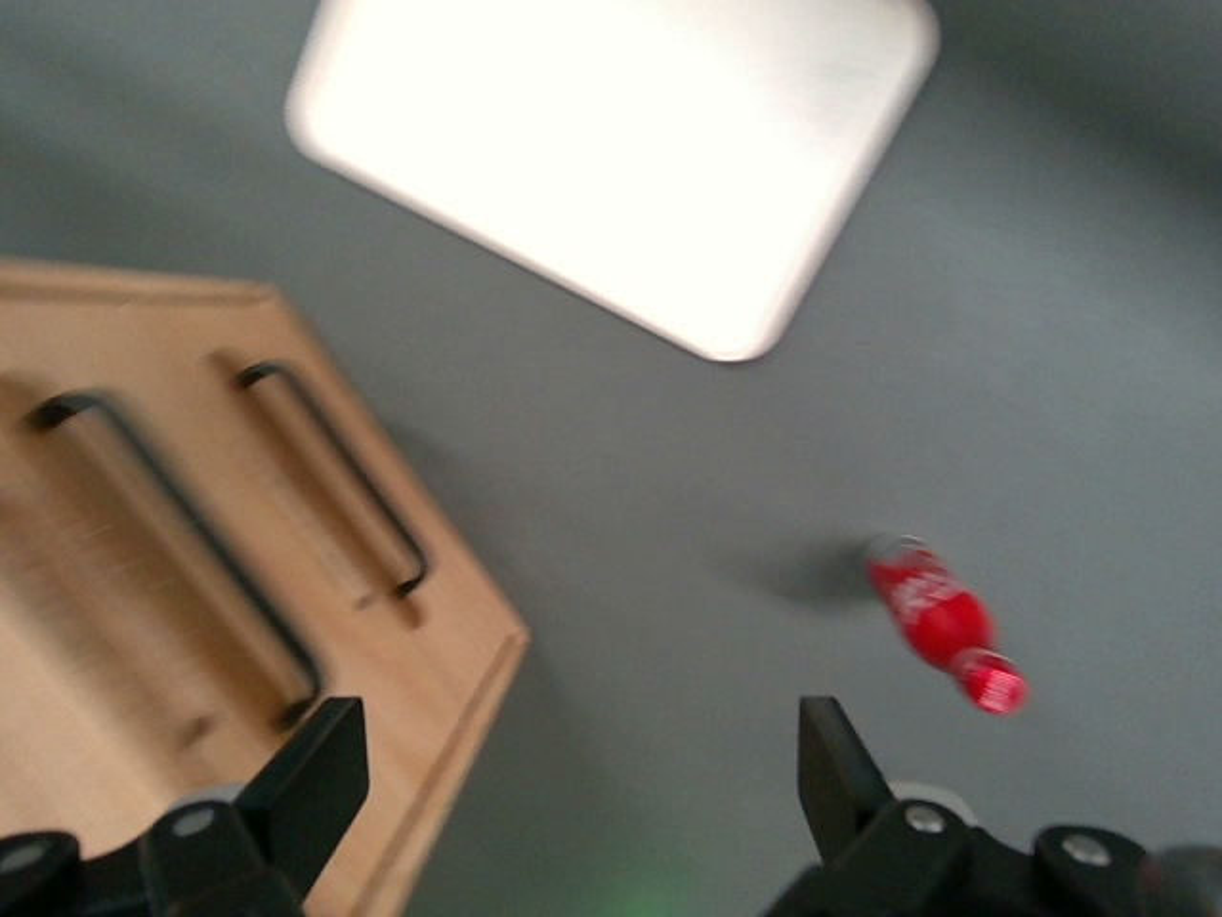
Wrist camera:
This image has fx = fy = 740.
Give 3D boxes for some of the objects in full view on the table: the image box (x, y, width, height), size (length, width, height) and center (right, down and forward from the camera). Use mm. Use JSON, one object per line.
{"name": "red soda bottle", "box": [867, 537, 160, 177], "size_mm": [46, 41, 188], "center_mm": [209, 97, 477]}

